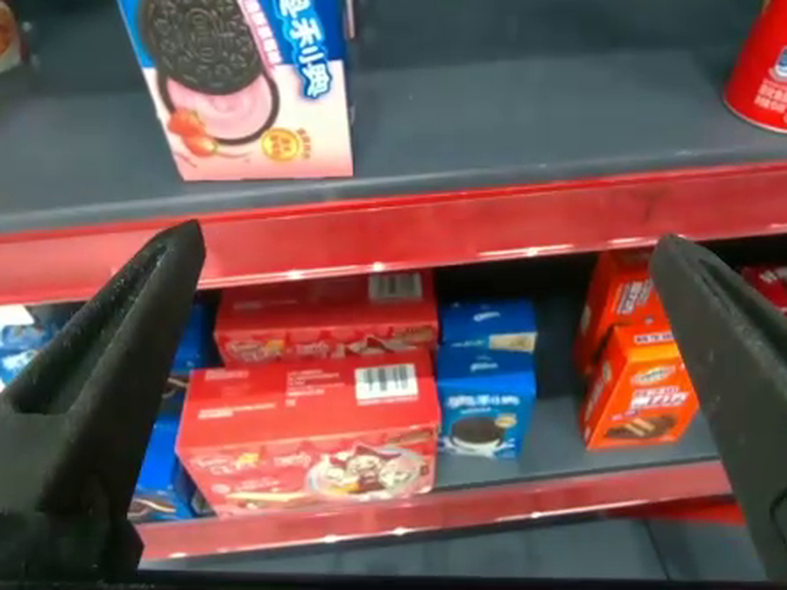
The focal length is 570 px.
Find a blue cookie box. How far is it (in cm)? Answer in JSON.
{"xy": [493, 325], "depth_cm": 60.9}
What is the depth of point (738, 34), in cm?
41.3
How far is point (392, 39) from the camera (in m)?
0.423
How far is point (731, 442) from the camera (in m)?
0.096
